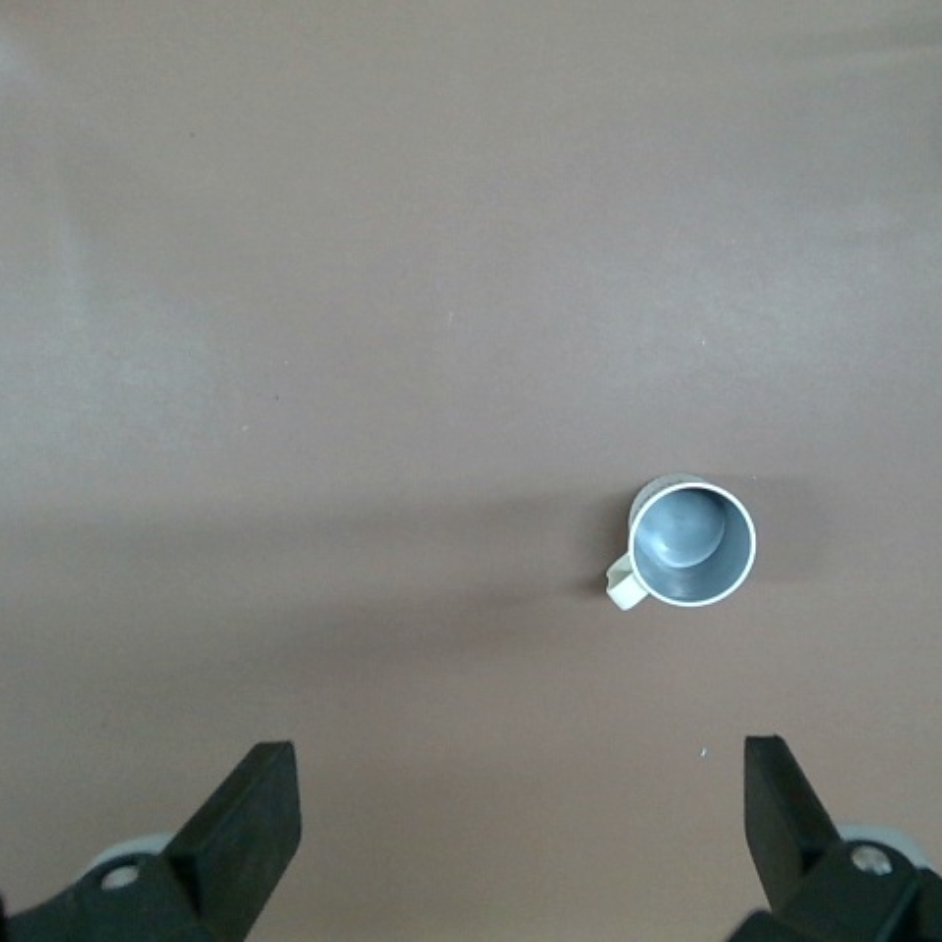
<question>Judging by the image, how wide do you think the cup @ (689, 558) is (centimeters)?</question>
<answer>I'd estimate 9.7 cm.</answer>
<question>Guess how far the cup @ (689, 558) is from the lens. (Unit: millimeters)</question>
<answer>Looks like 596 mm.</answer>
